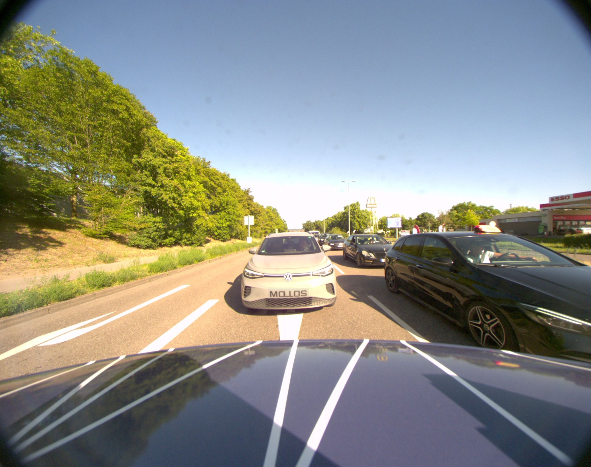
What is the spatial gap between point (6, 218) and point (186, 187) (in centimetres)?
891

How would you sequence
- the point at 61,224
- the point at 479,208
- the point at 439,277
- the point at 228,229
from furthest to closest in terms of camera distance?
the point at 479,208
the point at 228,229
the point at 61,224
the point at 439,277

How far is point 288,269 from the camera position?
13.2 feet

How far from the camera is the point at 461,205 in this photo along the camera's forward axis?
64.0 metres

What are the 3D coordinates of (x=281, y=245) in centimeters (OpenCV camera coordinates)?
(-37, 23, 519)

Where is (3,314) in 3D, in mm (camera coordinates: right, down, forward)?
(-5411, 1446, 3828)

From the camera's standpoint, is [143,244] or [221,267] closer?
[221,267]

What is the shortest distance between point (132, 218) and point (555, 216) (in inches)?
2324

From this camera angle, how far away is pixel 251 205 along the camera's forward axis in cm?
4583

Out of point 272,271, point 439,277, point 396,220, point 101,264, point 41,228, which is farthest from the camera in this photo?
point 396,220

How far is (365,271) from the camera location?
8785 millimetres

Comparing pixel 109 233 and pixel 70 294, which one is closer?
pixel 70 294

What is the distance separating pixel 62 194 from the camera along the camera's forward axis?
11375 millimetres

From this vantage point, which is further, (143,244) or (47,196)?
(143,244)

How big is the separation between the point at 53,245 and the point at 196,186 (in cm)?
892

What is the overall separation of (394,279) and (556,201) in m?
39.9

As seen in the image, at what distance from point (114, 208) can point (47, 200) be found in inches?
234

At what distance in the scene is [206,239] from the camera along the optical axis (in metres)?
23.1

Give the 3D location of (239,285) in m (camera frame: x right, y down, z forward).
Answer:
(-1.08, 0.95, 3.97)

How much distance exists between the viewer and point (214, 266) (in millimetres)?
11860

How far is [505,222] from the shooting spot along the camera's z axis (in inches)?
1642

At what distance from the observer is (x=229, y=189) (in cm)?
3127

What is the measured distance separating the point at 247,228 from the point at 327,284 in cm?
3856
